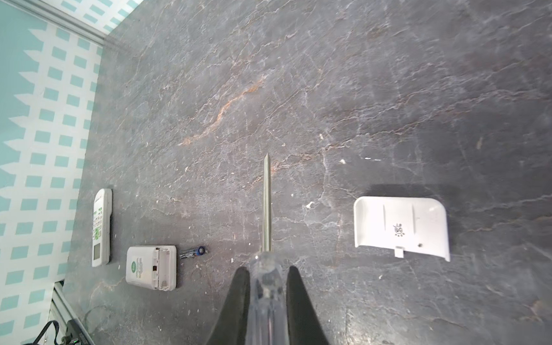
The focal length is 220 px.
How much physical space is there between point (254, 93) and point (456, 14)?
7.25 inches

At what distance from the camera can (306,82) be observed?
21.4 centimetres

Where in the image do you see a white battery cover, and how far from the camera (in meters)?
(400, 225), 0.153 meters

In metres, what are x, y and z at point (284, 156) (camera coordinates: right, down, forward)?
(0.008, -0.016, 0.221)

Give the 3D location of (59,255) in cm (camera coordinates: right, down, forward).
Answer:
(-65.6, 23.4, 64.7)

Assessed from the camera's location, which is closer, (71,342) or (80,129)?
(71,342)

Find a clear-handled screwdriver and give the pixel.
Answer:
[267,205]

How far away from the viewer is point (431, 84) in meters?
0.157

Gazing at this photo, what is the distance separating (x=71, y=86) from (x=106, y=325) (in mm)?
656

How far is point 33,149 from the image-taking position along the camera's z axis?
586 millimetres

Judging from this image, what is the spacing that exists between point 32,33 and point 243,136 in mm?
792

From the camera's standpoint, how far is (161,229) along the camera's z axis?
33.9cm

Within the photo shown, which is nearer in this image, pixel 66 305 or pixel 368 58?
pixel 368 58

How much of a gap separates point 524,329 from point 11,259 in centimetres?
96.2

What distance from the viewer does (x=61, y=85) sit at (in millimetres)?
625

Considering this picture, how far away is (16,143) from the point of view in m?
0.561

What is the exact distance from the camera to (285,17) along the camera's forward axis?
23.6cm

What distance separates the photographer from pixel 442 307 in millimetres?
145

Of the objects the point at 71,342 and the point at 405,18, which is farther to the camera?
the point at 71,342
